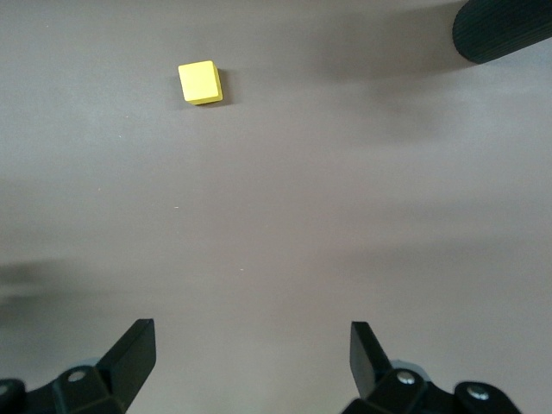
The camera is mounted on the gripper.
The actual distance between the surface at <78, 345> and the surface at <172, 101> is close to 47.8 cm.
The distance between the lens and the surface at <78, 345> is 61.3 cm.
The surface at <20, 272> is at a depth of 58.5 cm.
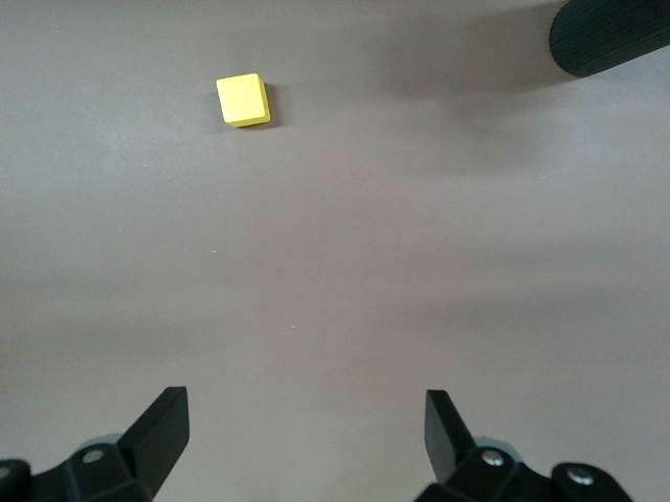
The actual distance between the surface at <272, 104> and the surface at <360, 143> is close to 12.4 cm.
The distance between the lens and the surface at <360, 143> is 53.0 cm.
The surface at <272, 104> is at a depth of 52.1 cm.
